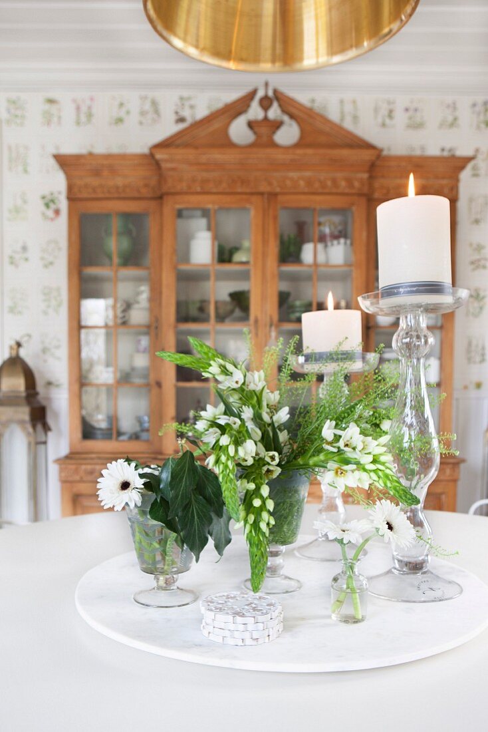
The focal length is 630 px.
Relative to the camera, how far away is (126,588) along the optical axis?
35.6 inches

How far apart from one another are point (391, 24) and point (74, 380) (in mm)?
2180

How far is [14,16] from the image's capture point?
9.20 ft

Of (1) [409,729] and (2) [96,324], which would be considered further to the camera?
(2) [96,324]

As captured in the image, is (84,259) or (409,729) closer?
(409,729)

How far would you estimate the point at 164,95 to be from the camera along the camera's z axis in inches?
125

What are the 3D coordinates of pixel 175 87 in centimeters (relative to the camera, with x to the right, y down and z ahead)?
(-35, -141, 317)

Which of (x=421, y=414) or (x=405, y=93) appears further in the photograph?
(x=405, y=93)

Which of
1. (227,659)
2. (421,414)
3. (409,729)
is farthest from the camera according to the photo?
(421,414)

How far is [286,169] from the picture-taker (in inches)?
107

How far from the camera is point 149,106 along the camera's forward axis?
125 inches

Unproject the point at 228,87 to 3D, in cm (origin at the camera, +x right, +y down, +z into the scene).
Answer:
(-8, -141, 317)

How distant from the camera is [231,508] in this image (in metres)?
0.77

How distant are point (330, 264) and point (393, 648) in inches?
89.4

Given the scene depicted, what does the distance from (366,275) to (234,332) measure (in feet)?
2.11

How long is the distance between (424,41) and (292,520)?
278 centimetres

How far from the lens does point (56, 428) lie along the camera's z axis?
3.17 metres

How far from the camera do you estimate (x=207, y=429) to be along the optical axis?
33.1 inches

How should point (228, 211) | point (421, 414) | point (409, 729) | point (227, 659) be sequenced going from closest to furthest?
point (409, 729)
point (227, 659)
point (421, 414)
point (228, 211)

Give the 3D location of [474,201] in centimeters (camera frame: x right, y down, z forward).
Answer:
(117, -83, 318)

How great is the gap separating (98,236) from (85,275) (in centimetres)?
19

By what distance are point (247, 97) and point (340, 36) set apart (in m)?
1.74

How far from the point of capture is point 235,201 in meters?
2.75
